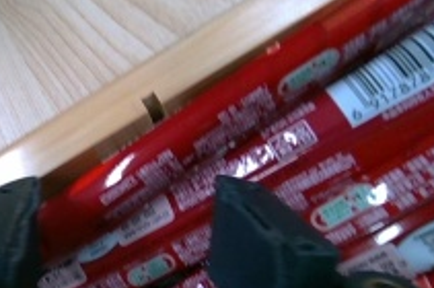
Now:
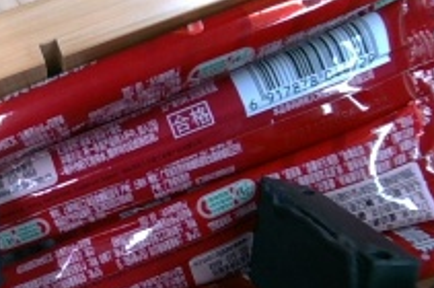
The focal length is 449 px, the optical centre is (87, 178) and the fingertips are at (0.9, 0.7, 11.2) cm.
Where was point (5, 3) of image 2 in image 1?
[107, 79]
